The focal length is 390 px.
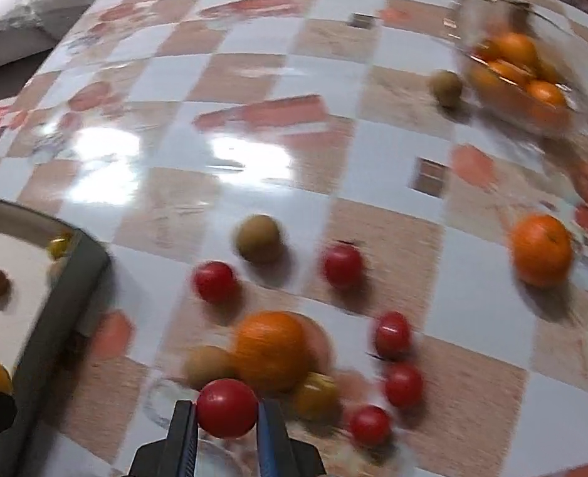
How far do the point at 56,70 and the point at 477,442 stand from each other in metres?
0.51

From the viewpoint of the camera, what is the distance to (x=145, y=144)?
270mm

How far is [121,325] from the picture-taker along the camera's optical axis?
0.683ft

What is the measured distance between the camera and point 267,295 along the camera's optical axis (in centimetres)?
20.4

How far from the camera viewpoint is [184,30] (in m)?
0.34

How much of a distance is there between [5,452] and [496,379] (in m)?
0.29

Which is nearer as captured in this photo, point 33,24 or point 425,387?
point 425,387

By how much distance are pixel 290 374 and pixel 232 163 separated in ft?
0.47

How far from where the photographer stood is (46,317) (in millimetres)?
184

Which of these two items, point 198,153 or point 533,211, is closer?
point 533,211

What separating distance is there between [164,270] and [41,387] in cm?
11.1

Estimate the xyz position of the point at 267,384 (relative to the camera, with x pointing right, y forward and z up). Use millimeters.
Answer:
(-11, 163, -65)

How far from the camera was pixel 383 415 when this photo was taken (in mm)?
156

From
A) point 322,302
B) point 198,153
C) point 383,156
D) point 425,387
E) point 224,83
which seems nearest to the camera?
point 425,387

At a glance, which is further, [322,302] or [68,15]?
[68,15]

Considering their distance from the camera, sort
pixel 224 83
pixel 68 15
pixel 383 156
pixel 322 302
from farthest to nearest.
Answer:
1. pixel 68 15
2. pixel 224 83
3. pixel 383 156
4. pixel 322 302

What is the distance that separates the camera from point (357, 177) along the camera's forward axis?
0.753 feet

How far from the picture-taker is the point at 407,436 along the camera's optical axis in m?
0.16

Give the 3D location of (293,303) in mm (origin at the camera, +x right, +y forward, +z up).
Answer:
(0, 200, -34)

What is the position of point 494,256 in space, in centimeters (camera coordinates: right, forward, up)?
(11.3, 19.7, -0.5)

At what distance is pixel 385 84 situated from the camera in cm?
26.2

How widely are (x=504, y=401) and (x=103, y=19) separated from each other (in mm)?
551

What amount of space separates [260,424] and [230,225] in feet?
0.46
